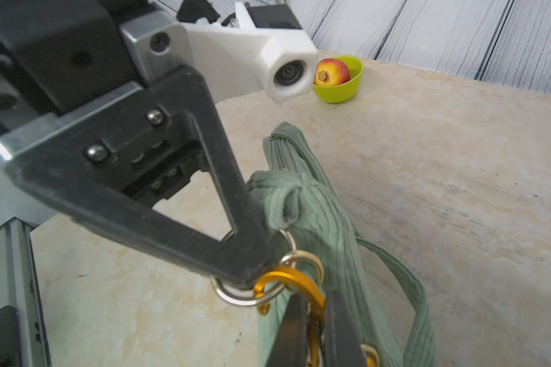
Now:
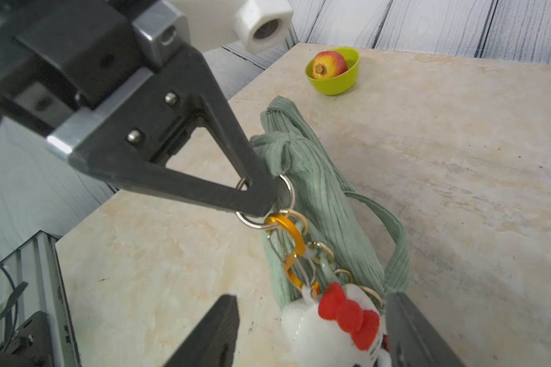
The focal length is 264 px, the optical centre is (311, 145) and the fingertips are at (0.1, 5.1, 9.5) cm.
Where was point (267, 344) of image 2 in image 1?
[251, 356]
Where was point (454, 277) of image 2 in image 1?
[448, 300]
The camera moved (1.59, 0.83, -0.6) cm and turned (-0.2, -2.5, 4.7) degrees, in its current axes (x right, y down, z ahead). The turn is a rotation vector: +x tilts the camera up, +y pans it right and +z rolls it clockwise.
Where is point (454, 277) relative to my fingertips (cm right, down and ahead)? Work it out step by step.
Match in image 1: (448, 300)
Lens distortion: small
Corrected for the turn = (448, 300) rotated by (0.2, 2.5, -4.7) degrees = (475, 290)
Disparity in x = 475 - 454 = 21 px
Pixels from centre = 475 - 311 = 164 px
Depth = (focal length · move right - pixels from centre · move ahead) / disparity = (264 · 1.59 - 164 · (-0.6)) / 21 = (419.76 - (-98.4)) / 21 = 518.16 / 21 = 24.7 cm
Right of the camera ≈ 13.4 cm
Down from the camera ≈ 11.4 cm
From the fingertips = (right, down, depth) - fingertips = (13.4, 11.4, 24.7) - (0.1, 5.1, 9.5) = (13.3, 6.3, 15.2) cm
Would closing now pinch that exact spot? no
